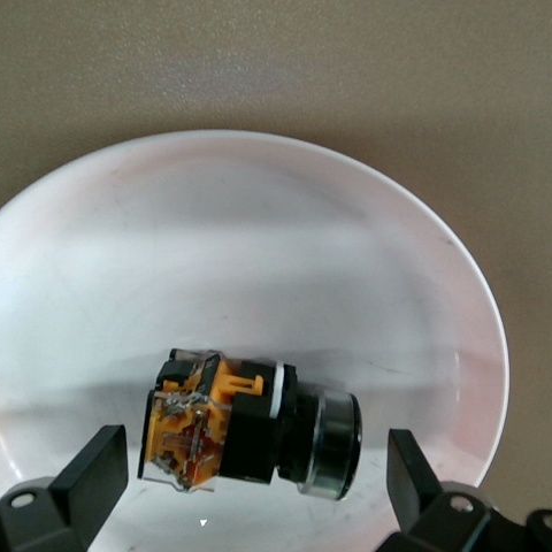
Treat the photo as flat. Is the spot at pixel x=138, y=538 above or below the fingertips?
Below

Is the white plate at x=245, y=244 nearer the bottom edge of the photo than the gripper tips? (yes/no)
No

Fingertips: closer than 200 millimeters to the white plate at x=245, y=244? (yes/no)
Yes

